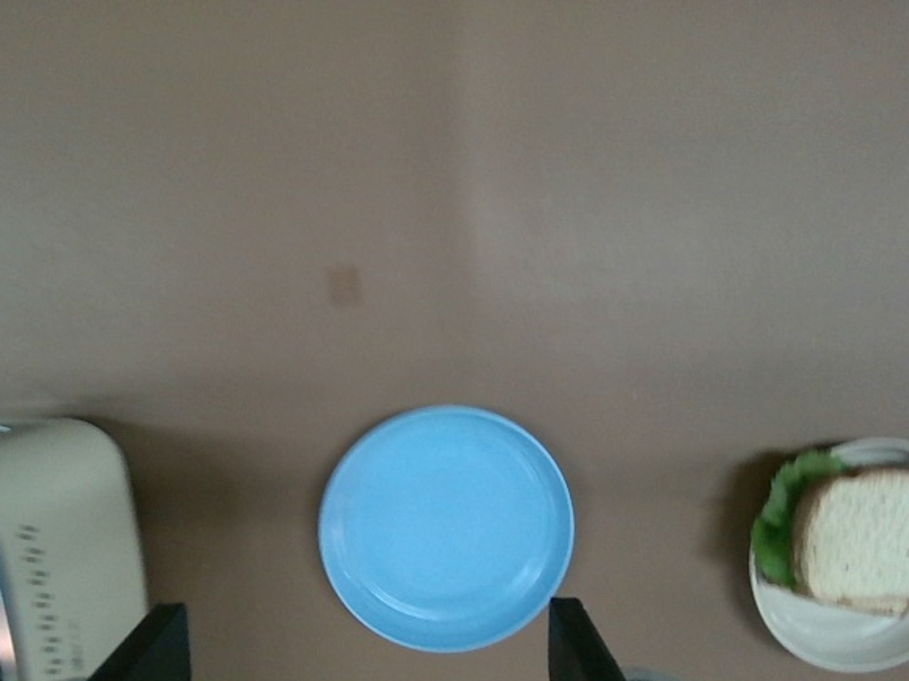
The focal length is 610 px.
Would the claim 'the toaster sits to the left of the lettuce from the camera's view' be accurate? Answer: yes
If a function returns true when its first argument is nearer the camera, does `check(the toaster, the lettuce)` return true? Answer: yes
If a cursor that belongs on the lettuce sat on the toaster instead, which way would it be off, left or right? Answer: left
